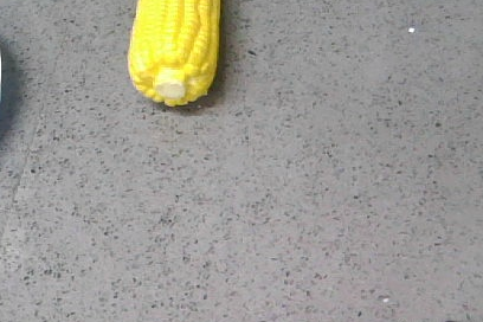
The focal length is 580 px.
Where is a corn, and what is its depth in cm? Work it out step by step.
Location: (173, 53)
Opposite edges: (132, 30), (218, 33)
Size in pixels = √((218 − 132)² + (33 − 30)²) = 86 px
Real size ≈ 4.8 cm
Distance = focal length × real size ÷ size in pixels = 580 × 4.8 ÷ 86 = 32.4 cm
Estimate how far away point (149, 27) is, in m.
0.33
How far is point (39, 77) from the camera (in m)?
0.36
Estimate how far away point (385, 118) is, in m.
0.35
